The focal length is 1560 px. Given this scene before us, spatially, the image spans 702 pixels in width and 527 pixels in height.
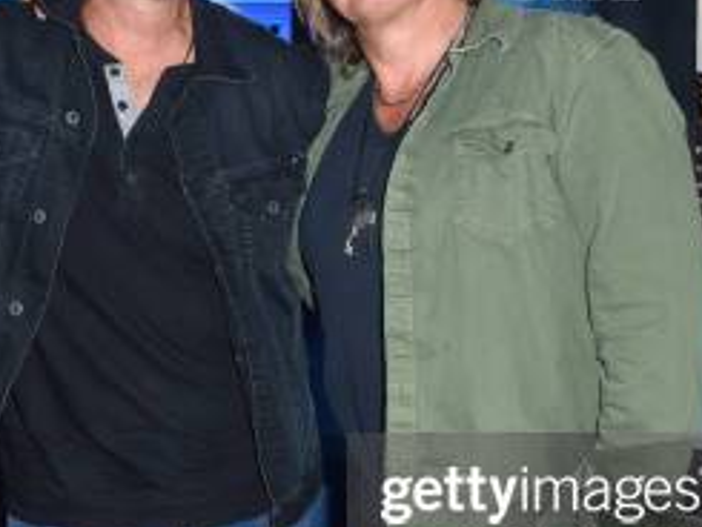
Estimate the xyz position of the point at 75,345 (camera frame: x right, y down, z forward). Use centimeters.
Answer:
(-34, 10, 189)

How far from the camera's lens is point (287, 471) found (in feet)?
6.54

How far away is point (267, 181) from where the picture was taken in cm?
204

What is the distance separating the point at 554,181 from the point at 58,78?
629 mm

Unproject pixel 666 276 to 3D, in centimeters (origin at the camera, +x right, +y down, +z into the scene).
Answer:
(36, 2, 187)

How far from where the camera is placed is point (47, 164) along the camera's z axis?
6.23ft

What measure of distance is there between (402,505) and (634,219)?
457 mm

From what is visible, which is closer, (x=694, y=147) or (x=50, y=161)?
(x=50, y=161)

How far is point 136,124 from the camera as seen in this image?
195cm

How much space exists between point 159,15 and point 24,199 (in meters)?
0.31

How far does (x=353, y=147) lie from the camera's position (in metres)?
2.09

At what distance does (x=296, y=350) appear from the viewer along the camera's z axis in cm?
205

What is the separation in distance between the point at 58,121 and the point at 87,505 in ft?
1.56

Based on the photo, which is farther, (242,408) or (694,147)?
(694,147)

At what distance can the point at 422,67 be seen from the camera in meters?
2.08

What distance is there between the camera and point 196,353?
1.92 meters

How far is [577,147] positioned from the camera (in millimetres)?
1900

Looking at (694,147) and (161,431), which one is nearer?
(161,431)

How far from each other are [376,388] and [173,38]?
53 cm

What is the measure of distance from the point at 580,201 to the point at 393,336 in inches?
10.9

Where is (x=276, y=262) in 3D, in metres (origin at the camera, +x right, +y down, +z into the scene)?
(-0.10, 0.00, 2.03)
